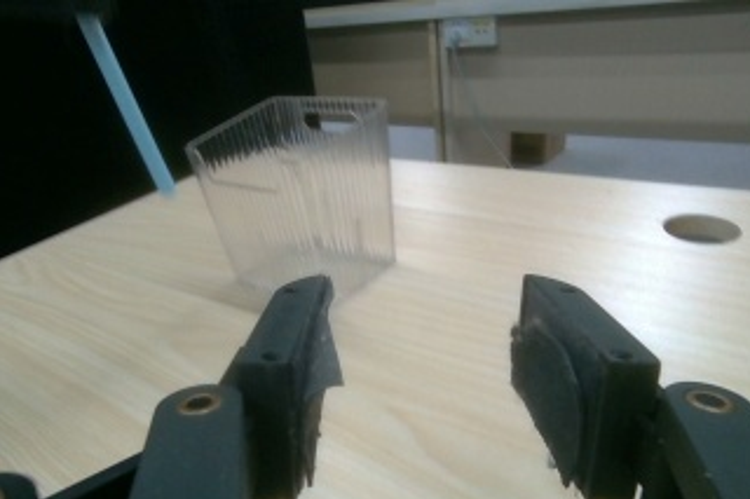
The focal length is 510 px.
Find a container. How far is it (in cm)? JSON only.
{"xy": [291, 165], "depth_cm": 27.6}
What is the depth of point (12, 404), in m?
0.30
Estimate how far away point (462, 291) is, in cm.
33.6
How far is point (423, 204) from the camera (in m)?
0.46
